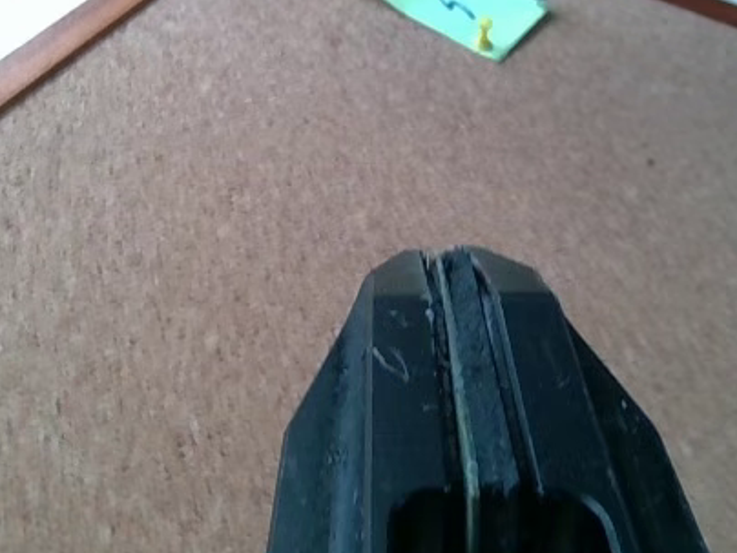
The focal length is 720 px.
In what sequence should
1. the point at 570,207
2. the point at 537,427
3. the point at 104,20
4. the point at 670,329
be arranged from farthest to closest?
the point at 104,20 → the point at 570,207 → the point at 670,329 → the point at 537,427

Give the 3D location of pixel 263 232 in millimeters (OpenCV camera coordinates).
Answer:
(-32, -14, 221)

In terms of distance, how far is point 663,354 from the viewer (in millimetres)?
212

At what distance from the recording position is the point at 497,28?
0.981ft

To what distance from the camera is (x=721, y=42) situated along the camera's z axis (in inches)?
12.40

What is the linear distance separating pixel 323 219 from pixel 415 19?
119 millimetres

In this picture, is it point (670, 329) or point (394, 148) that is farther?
point (394, 148)

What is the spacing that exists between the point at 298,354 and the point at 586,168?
12.8cm

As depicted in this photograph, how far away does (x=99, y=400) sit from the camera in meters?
0.183

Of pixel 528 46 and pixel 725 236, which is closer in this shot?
pixel 725 236

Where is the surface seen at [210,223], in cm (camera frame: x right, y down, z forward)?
(-4.8, -1.6, 22.0)

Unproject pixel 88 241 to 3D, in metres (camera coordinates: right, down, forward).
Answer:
(-0.082, -0.010, 0.211)

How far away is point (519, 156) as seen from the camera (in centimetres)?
25.5

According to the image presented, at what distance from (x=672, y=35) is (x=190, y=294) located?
244 millimetres

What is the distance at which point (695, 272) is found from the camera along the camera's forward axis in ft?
0.764

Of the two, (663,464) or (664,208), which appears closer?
(663,464)

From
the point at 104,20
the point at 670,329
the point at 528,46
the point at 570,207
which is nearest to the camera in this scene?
the point at 670,329

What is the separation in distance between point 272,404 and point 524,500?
0.135 m

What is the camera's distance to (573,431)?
0.063m

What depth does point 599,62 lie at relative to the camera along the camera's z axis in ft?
0.967

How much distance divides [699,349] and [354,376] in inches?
6.91

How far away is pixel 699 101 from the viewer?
28.7cm
